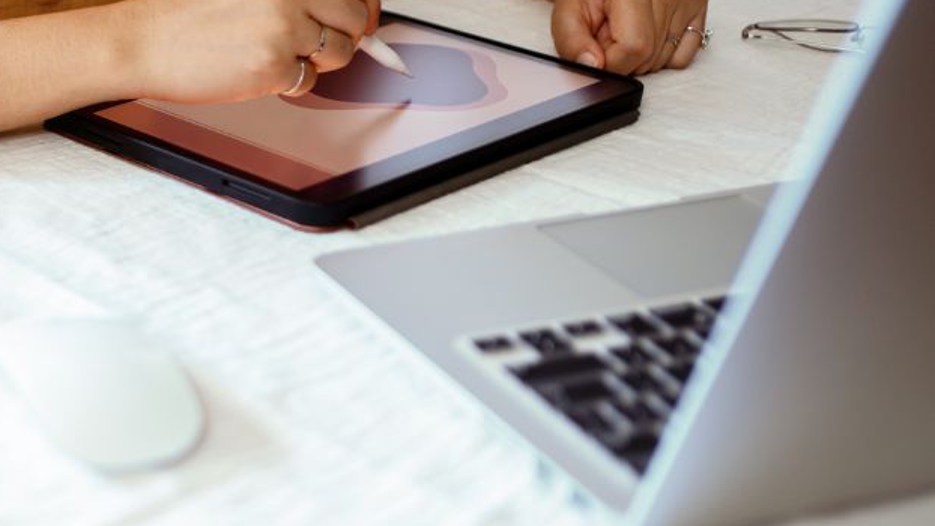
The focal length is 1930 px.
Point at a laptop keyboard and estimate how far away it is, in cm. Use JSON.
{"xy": [614, 368], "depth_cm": 70.1}
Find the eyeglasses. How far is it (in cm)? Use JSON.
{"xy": [812, 33], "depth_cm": 111.8}
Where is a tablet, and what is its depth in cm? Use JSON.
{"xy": [372, 126], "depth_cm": 92.6}
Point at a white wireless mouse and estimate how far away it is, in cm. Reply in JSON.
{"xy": [101, 389], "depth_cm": 70.1}
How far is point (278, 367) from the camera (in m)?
0.744
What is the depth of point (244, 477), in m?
0.683
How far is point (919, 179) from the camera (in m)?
0.589
